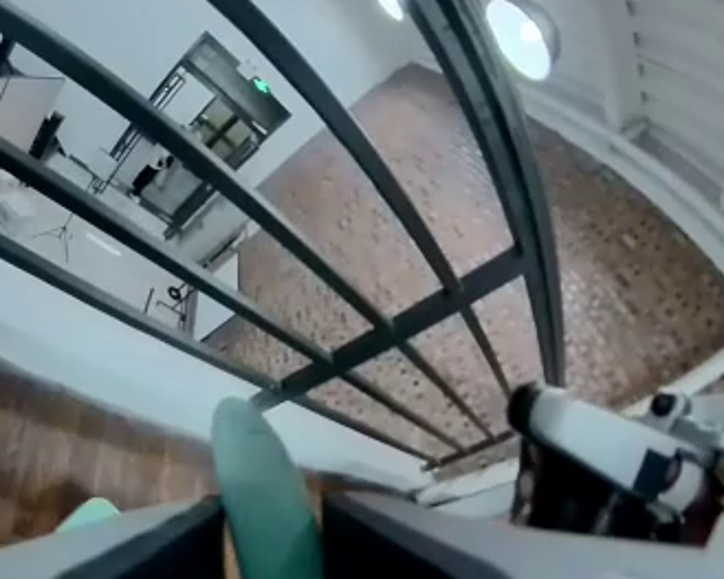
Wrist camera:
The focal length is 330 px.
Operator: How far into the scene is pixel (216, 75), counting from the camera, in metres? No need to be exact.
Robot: around 3.92 metres
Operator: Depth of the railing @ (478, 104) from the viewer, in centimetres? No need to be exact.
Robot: around 45 centimetres
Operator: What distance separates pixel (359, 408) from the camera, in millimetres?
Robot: around 2458 millimetres
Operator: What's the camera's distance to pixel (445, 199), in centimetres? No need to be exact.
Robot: around 303 centimetres
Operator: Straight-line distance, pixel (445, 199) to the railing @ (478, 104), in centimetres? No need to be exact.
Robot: around 271 centimetres
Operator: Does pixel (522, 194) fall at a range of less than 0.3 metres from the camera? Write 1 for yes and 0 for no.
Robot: 0
